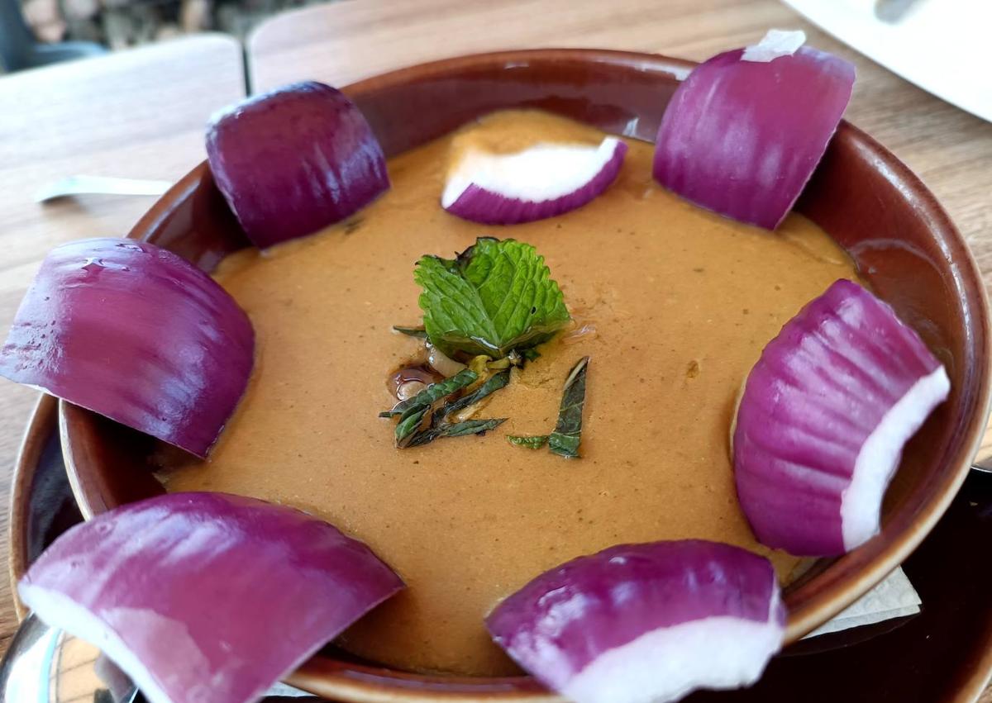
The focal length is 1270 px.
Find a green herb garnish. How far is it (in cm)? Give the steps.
Location: (489, 298)
Endpoints: (420, 298), (562, 301)
Apparent span = sqrt((562 - 420)**2 + (301 - 298)**2) = 142 px
Physical span ~ 2.8 cm
Distance from the camera = focal length * physical span / apparent span = 1270 * 2.8 / 142 = 25.0 cm
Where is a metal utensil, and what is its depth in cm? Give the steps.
Location: (99, 187)
Endpoints: (35, 193), (172, 184)
Apparent span = sqrt((172 - 35)**2 + (193 - 184)**2) = 137 px
Physical span ~ 3.6 cm
Distance from the camera = focal length * physical span / apparent span = 1270 * 3.6 / 137 = 33.4 cm
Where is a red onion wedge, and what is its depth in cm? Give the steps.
Location: (646, 623)
Endpoints: (492, 634), (784, 608)
Apparent span = sqrt((784 - 492)**2 + (634 - 608)**2) = 293 px
Physical span ~ 4.5 cm
Distance from the camera = focal length * physical span / apparent span = 1270 * 4.5 / 293 = 19.5 cm
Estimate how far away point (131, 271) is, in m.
0.245
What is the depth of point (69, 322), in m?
0.235
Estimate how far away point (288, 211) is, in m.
0.286
